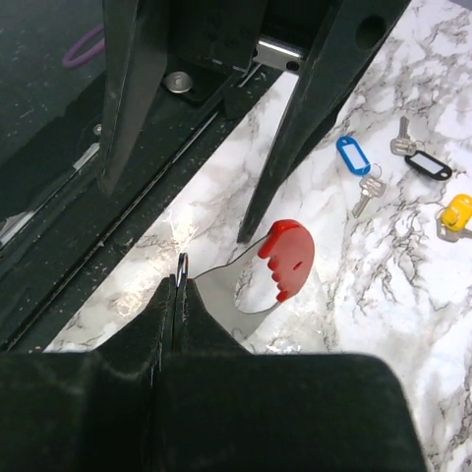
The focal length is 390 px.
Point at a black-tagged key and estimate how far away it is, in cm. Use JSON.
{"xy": [421, 161], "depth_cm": 39.0}
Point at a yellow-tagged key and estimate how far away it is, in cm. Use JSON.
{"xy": [460, 210], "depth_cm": 37.0}
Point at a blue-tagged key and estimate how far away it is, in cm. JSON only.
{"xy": [351, 151], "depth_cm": 39.5}
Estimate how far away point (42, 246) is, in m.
0.345
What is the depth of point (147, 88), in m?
0.157
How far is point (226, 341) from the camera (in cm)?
8.8
